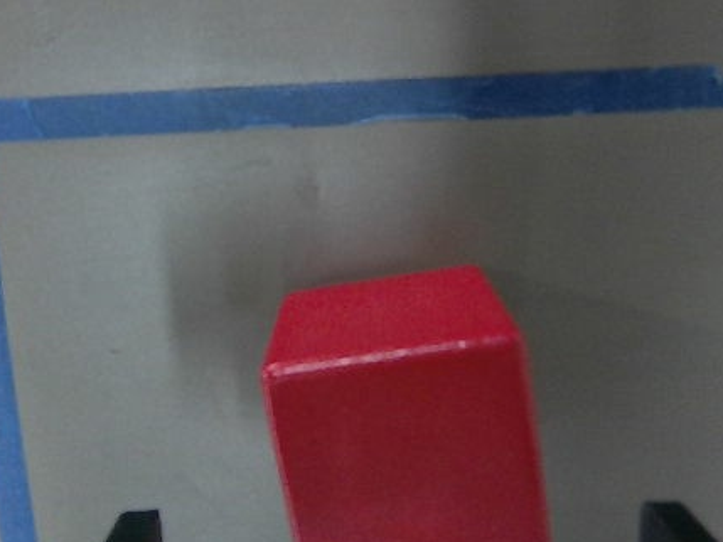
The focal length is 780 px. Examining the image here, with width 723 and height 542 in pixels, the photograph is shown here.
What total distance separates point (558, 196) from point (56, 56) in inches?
4.75

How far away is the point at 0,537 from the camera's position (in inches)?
8.15

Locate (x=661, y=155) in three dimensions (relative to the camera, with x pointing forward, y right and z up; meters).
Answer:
(0.182, 0.069, 0.027)

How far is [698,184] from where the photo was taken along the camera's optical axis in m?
0.184

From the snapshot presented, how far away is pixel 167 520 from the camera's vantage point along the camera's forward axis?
8.11 inches

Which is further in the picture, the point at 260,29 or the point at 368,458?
the point at 260,29

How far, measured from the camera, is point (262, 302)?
191mm

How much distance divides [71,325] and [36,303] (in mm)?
10

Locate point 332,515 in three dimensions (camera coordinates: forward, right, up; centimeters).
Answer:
(15.0, -0.6, -4.7)

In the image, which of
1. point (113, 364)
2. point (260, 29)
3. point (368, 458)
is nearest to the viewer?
point (368, 458)

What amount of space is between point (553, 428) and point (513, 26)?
0.099 m

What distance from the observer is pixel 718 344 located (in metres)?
0.194

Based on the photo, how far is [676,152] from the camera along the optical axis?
0.182 metres

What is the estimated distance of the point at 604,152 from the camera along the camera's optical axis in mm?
182

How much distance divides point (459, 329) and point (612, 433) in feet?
0.238

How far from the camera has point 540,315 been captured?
0.192 meters

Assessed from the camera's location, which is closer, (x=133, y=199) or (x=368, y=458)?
(x=368, y=458)

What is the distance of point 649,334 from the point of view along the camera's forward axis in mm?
193

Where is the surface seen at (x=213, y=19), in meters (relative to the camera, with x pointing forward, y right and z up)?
(0.174, -0.033, 0.057)

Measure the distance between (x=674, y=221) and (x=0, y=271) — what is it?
162 mm

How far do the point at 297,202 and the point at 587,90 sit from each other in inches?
2.81

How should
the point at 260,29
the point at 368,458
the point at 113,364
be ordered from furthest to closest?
the point at 113,364 > the point at 260,29 > the point at 368,458

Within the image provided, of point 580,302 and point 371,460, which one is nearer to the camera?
point 371,460
